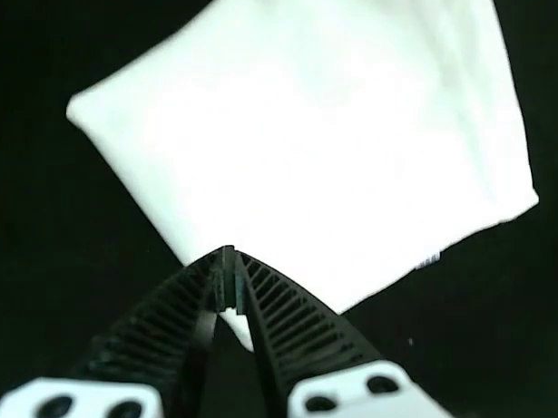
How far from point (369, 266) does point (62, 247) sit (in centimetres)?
17.7

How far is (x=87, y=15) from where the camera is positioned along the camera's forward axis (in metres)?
0.218

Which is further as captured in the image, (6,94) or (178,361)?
(6,94)

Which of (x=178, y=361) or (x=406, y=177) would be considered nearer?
(x=178, y=361)

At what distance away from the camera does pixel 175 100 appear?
0.726 ft

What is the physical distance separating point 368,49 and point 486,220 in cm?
11.2

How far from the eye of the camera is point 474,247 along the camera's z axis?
0.230 meters

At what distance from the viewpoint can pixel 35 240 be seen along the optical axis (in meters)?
0.239

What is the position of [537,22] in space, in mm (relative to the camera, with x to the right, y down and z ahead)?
(127, -92, 201)

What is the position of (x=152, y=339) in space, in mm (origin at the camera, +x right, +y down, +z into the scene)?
(-28, 29, 93)

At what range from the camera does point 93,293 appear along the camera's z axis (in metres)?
0.242

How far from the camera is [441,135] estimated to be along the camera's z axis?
0.710 ft

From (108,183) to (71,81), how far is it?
58 millimetres

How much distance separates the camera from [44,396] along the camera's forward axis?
7.2 centimetres

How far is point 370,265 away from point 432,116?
0.284 ft

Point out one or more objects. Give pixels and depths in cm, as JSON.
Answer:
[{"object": "white shirt", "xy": [315, 145], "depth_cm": 22.2}]

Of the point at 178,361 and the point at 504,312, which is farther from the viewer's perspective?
the point at 504,312

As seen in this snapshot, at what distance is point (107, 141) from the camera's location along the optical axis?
0.227 m
